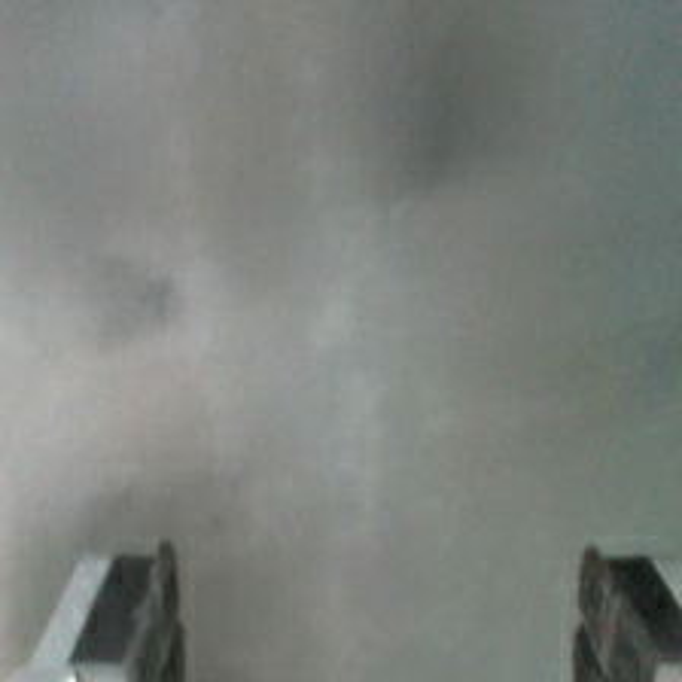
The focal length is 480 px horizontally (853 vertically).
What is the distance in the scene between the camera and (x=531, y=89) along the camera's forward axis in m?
0.103

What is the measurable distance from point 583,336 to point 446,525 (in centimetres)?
4.6

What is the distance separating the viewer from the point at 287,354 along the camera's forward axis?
0.353 ft

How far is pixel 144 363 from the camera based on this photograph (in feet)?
0.329

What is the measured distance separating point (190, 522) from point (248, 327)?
3.3 centimetres

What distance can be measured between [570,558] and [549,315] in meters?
0.058

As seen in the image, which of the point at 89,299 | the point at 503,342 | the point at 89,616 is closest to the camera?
the point at 89,616

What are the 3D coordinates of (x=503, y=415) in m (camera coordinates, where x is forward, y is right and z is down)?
(0.129, 0.042, 0.012)

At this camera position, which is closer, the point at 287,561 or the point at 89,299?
the point at 89,299

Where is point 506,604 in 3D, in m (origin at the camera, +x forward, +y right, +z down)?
(0.154, 0.051, 0.048)

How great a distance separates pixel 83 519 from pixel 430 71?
9.3cm

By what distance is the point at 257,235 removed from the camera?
9.8 centimetres

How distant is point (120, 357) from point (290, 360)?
0.035 metres

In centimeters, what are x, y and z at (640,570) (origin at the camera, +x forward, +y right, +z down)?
(7.8, 4.8, 2.1)

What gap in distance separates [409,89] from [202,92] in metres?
0.040

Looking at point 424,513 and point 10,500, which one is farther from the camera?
point 424,513

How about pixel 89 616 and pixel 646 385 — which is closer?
pixel 89 616

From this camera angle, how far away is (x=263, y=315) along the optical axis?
103 millimetres

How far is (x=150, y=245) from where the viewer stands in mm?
93

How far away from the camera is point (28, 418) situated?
0.098 meters

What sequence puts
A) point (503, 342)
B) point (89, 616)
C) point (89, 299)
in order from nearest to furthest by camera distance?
point (89, 616), point (89, 299), point (503, 342)

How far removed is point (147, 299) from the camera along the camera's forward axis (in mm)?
96

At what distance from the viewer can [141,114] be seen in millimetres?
86
